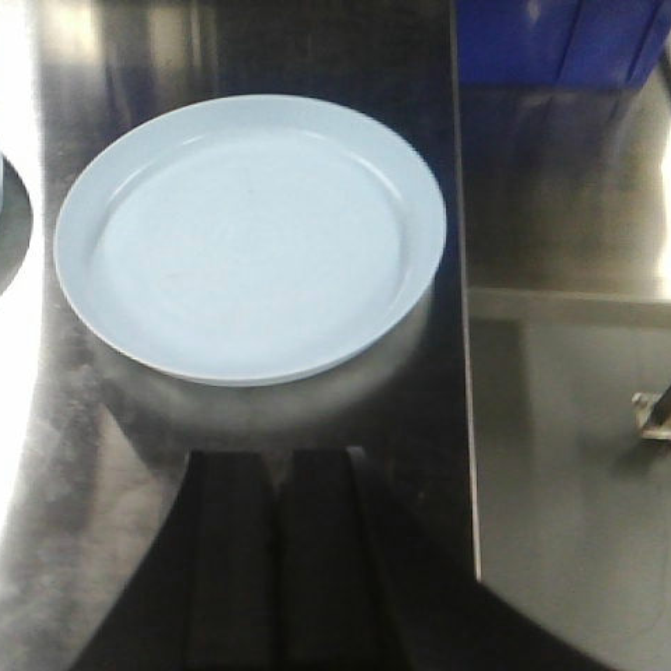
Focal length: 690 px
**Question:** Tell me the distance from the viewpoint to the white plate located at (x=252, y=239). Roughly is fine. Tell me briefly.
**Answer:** About 14 inches from the camera.

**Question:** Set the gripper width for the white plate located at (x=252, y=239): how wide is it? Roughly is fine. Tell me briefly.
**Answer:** About 7 inches, judging by the image.

